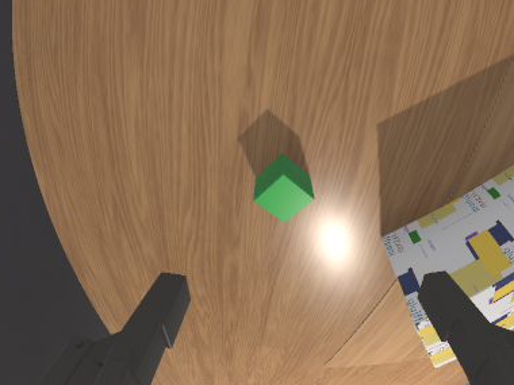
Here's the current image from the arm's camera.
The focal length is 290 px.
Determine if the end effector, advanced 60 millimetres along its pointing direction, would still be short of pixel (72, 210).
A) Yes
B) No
A)
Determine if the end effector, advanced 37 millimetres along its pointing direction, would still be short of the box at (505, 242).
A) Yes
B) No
A)
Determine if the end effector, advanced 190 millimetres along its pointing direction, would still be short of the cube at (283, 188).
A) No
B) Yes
A)
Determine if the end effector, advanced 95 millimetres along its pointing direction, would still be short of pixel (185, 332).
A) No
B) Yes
B)
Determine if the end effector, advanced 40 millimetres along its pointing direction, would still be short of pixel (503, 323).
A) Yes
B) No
A)
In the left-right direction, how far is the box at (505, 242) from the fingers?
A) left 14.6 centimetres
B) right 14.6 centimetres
B)
